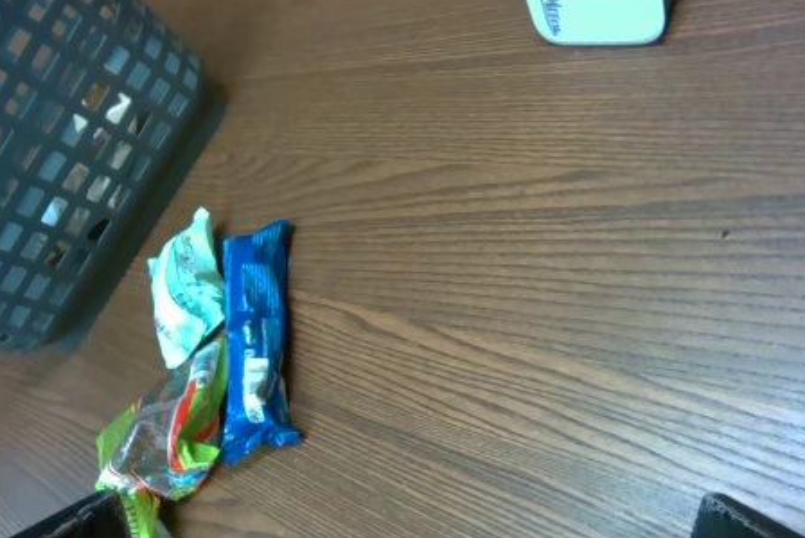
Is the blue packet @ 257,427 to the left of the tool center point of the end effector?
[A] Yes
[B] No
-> A
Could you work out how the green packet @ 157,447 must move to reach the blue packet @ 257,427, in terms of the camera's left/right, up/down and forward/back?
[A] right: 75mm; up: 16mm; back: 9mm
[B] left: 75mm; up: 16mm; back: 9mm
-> A
